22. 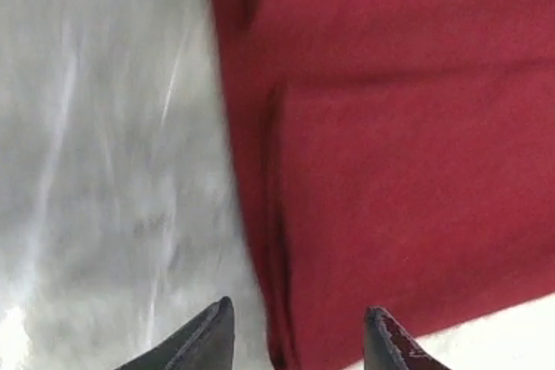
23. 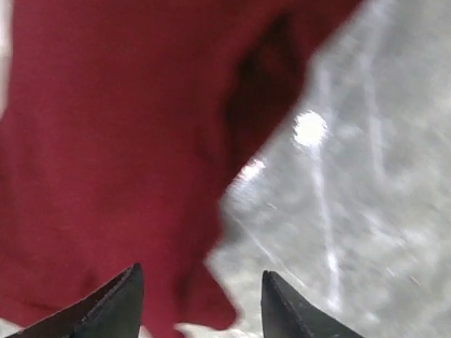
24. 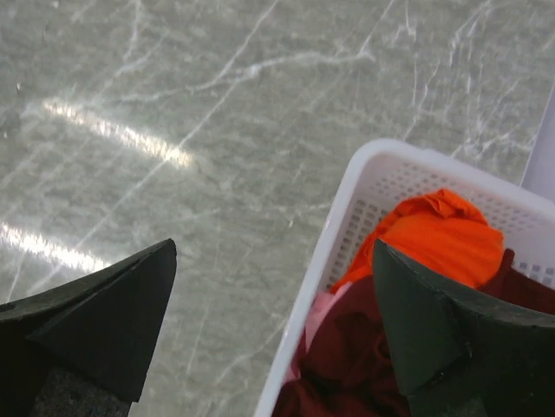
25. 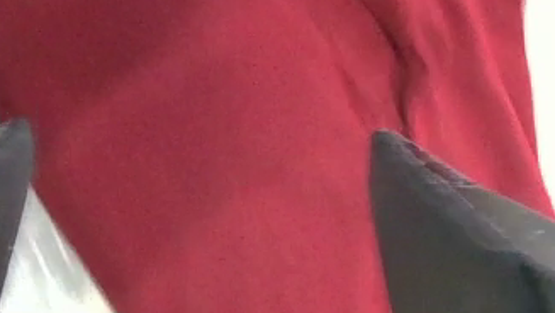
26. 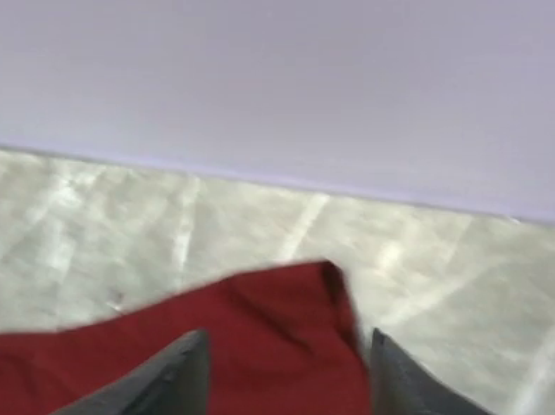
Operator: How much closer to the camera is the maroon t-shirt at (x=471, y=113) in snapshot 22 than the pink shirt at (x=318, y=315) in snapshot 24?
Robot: 0.14 metres
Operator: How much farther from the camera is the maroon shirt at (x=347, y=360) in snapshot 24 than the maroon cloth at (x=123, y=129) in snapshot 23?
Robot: 0.12 metres
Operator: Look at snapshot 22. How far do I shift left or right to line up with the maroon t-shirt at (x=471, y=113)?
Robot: Right 0.06 metres
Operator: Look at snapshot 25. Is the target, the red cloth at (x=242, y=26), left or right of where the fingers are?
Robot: Right
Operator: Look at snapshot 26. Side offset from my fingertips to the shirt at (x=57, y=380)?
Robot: Left 0.15 metres
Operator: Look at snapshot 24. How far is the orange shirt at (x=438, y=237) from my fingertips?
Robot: Approx. 0.24 metres
